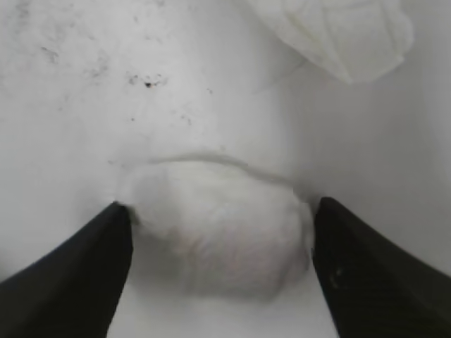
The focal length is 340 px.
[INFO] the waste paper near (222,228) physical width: 6.0cm.
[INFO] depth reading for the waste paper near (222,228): 11.1cm.
